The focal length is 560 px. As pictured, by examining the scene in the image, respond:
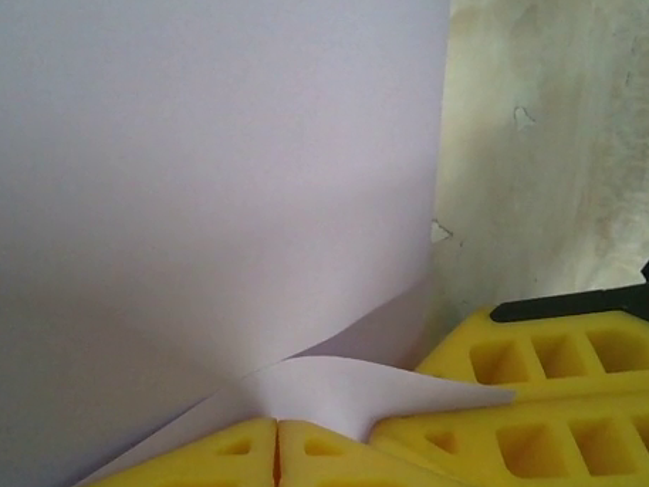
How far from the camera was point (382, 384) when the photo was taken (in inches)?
4.26

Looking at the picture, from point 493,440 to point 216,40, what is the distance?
84 millimetres

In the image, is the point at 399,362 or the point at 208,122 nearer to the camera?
the point at 208,122

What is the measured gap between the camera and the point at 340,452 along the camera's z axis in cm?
7.9

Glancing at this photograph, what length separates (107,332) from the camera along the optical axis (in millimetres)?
69

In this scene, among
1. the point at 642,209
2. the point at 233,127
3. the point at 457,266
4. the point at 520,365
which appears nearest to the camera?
the point at 233,127

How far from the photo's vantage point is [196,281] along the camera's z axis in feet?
0.260

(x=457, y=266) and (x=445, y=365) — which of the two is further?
(x=457, y=266)

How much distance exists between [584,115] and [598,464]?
5.53 inches

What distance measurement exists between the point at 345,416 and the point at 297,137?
54mm

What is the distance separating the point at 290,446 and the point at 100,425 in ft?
0.087

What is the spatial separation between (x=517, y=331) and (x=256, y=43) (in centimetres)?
8.4

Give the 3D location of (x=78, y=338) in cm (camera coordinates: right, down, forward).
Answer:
(-3.0, 1.2, 6.6)

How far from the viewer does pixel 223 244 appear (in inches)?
3.24

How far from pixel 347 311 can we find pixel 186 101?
5.5cm

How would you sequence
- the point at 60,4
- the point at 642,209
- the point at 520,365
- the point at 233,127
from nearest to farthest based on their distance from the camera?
the point at 60,4, the point at 233,127, the point at 520,365, the point at 642,209

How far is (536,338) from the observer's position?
123mm

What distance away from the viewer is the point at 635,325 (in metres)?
0.121

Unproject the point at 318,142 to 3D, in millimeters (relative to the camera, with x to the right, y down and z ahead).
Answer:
(-1, -17, 96)

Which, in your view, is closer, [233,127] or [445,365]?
[233,127]

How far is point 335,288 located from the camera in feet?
0.350

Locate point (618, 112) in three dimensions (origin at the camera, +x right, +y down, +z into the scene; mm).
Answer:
(122, -55, 244)

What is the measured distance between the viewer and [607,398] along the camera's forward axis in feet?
0.359
